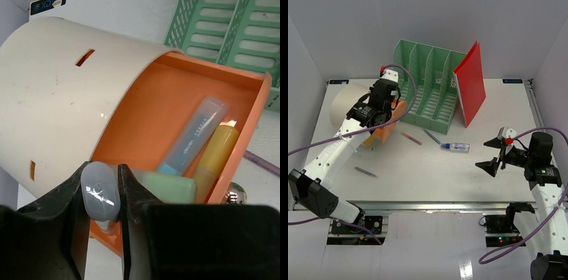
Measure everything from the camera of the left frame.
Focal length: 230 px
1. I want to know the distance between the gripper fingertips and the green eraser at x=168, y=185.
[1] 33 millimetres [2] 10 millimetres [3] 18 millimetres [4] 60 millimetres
4
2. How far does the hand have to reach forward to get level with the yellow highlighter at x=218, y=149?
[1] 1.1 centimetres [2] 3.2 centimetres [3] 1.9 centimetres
2
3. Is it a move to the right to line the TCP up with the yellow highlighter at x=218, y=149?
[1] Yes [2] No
1
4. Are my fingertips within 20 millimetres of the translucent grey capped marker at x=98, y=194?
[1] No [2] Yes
1
